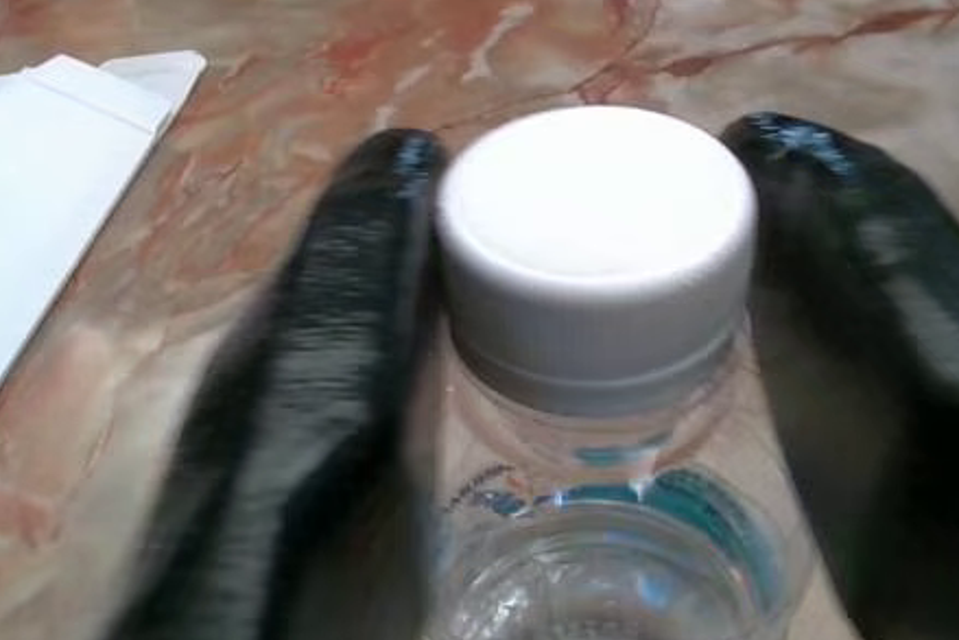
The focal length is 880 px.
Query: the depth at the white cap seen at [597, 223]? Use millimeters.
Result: About 75 millimeters.
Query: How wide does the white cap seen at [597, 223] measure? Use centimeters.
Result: Best guess: 2.6 centimeters.
